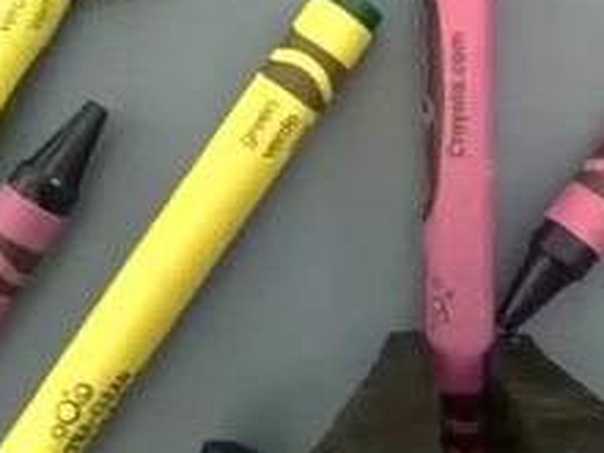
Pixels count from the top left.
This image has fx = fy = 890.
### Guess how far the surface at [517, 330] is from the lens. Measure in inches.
4.1 in

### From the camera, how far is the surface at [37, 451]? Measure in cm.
10.5 cm

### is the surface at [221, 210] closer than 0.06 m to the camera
No

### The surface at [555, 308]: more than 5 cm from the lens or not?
Yes

